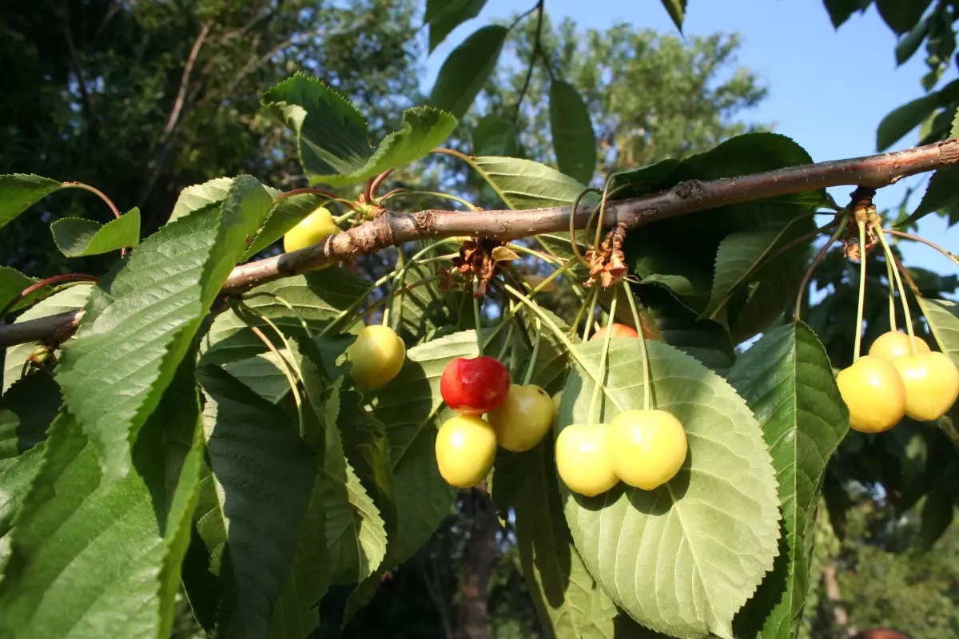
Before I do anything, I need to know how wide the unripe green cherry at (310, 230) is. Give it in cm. 1.7
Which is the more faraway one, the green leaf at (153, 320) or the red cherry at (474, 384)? red cherry
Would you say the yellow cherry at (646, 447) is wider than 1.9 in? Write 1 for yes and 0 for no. 0
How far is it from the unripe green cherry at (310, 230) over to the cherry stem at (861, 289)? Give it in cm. 16.9
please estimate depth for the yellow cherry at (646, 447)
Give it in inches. 9.0
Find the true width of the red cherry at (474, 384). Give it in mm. 19
